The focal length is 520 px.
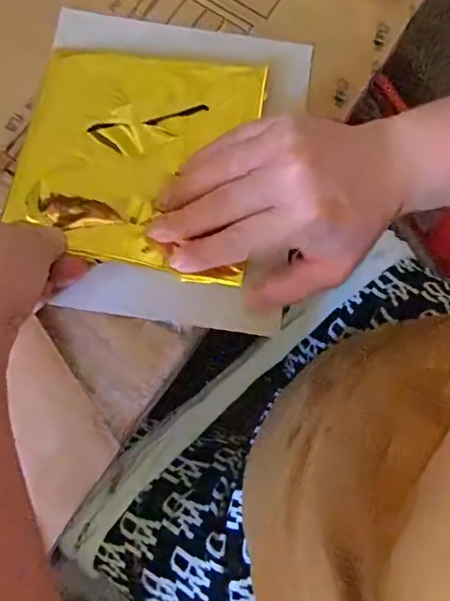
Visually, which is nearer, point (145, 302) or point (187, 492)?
point (145, 302)

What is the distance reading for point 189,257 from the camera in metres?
0.29

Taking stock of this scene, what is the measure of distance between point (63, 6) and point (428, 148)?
245mm

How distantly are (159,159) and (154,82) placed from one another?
5.1cm

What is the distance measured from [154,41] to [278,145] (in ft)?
0.43

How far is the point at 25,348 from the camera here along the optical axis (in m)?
0.29

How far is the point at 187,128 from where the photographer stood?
1.031 feet

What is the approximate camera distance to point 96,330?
0.30m

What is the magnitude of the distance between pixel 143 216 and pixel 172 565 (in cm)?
29.7

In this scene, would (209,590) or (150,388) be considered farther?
(209,590)

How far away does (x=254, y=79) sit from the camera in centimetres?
31.9

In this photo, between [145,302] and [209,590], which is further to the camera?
[209,590]

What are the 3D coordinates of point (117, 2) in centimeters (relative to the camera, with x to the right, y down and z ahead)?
(-7.1, -19.6, 33.9)

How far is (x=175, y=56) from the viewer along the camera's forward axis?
0.32 metres

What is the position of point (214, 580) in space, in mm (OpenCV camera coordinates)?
(-8, 225, 419)

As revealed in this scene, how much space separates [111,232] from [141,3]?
0.537ft

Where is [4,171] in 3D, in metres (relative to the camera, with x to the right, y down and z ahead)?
(-0.133, -0.078, 0.311)

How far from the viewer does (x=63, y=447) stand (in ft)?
0.89

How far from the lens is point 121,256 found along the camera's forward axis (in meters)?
0.29

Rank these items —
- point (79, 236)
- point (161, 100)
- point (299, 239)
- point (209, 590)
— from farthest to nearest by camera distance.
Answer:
1. point (209, 590)
2. point (161, 100)
3. point (79, 236)
4. point (299, 239)

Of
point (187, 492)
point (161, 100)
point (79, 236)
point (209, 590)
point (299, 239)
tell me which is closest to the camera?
point (299, 239)

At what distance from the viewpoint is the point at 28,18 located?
33.3 cm

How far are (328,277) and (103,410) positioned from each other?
14.2cm
